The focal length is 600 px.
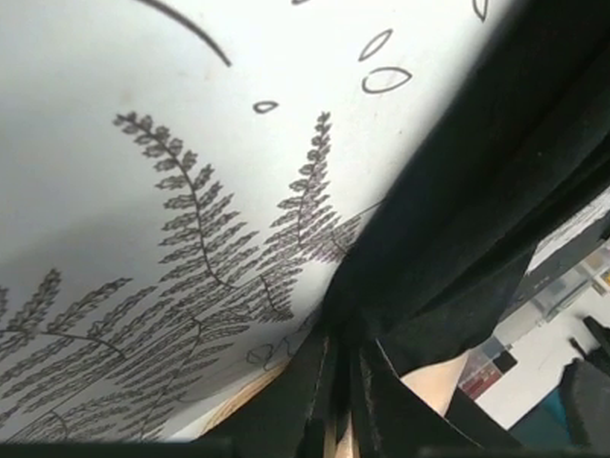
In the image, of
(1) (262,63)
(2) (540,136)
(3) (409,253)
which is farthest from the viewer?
(3) (409,253)

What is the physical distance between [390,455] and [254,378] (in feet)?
0.27

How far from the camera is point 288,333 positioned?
134 mm

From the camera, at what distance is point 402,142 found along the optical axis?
0.318ft

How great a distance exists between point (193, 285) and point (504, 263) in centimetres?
9.9

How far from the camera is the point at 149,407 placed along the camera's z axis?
11.5cm

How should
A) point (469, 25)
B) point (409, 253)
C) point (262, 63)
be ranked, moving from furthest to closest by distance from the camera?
point (409, 253) > point (469, 25) > point (262, 63)

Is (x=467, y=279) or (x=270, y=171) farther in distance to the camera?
(x=467, y=279)

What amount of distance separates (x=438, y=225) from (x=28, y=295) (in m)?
0.09

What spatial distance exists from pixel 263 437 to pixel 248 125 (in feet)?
0.13

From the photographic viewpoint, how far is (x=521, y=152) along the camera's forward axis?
11.9 centimetres

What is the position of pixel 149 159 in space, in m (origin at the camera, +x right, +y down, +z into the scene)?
(-0.016, -0.007, 0.063)

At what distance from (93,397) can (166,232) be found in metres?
0.04

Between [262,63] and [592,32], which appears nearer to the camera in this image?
[262,63]

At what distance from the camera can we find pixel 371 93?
0.263ft

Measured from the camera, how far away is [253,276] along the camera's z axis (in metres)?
0.10

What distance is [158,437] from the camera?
133mm

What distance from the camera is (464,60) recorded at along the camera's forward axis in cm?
8.9

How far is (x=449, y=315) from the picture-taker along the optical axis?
169 mm

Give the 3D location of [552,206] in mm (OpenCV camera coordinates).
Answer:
(65, -6, 153)

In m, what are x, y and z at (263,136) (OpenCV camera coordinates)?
(-0.005, -0.011, 0.072)

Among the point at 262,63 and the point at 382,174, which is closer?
the point at 262,63

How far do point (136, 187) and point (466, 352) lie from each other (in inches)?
6.01
